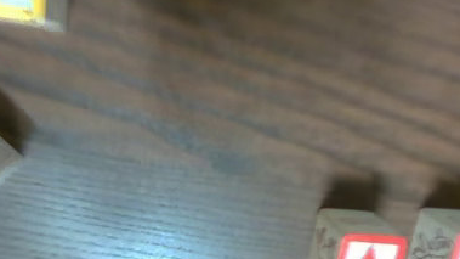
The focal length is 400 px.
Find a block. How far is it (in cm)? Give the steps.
Location: (359, 247)
Edge pixels: (311, 249), (403, 258)
Span in the image = sqrt((403 - 311)^2 + (258 - 249)^2) = 92 px
True span ≈ 4.1 cm
Depth = focal length * true span / span in the image = 400 * 4.1 / 92 = 17.8 cm
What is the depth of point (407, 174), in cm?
19.4
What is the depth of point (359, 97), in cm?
18.0
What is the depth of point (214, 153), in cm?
17.8
